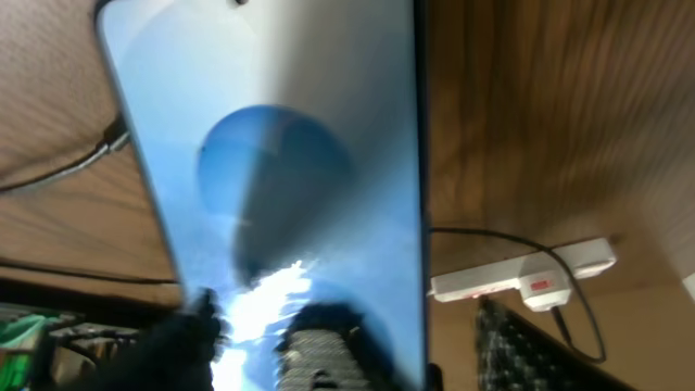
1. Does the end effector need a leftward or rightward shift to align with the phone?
Left.
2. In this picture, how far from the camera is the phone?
Approx. 8.0 cm.
